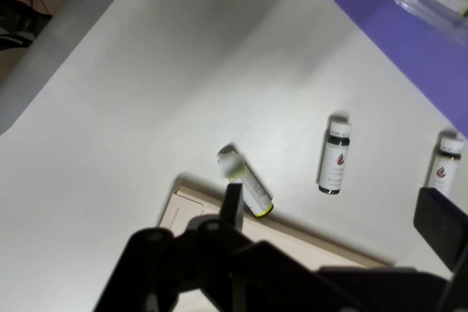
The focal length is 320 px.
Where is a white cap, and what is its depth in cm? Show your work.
Location: (340, 127)
Endpoints: (330, 128), (351, 131)
Apparent size = sqrt((351 - 330)^2 + (131 - 128)^2) = 21 px
Real size: about 2.2 cm
Depth = focal length * real size / apparent size = 320 * 2.2 / 21 = 33.5 cm
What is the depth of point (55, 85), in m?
0.319
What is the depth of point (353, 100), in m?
0.346
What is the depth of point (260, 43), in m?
0.321
